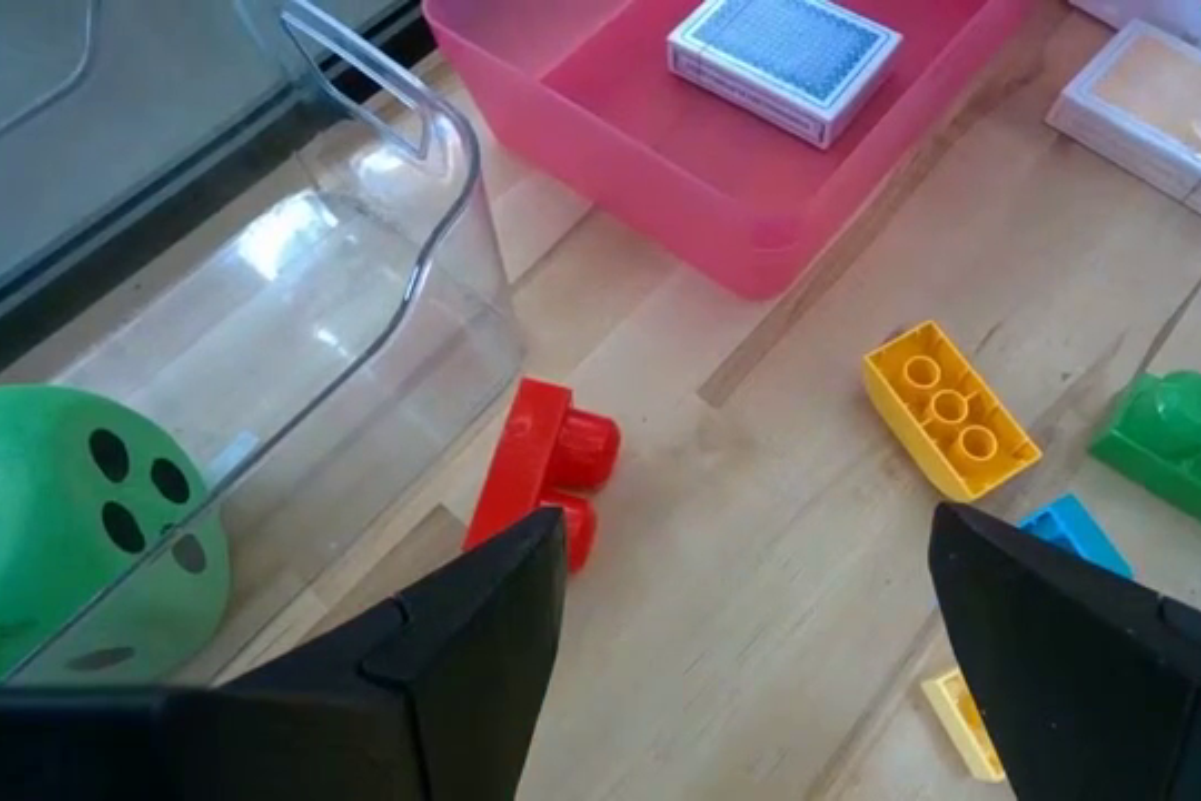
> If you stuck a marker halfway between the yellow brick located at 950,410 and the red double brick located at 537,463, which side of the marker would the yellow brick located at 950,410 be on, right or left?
right
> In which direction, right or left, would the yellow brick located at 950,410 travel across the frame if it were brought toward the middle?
left
